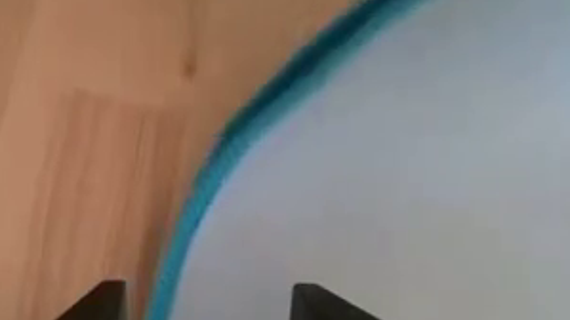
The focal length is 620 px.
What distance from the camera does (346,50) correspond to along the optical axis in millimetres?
196

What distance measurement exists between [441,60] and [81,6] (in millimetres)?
115

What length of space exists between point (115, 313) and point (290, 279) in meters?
0.08

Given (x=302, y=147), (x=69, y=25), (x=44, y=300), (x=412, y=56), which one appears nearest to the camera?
(x=44, y=300)

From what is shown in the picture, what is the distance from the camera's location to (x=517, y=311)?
7.79 inches

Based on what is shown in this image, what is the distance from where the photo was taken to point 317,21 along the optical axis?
0.637ft

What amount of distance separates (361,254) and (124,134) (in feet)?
0.24

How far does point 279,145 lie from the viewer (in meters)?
0.18

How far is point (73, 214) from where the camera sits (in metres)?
0.14

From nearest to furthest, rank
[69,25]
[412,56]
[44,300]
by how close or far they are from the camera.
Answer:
1. [44,300]
2. [69,25]
3. [412,56]

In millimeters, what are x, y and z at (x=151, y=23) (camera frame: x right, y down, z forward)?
(-36, -37, 168)

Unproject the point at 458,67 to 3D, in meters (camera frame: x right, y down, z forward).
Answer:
(0.054, -0.029, 0.215)

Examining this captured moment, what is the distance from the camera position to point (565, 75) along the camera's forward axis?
0.24 m

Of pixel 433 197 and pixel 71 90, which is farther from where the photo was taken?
pixel 433 197

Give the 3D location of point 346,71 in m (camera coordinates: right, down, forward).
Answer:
(0.017, -0.026, 0.194)

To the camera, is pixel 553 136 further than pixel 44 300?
Yes

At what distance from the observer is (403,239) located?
0.19 m

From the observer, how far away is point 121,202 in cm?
15.0

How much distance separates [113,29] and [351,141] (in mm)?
75

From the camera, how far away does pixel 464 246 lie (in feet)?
0.64

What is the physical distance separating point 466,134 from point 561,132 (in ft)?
0.13

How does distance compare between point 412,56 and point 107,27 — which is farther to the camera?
point 412,56
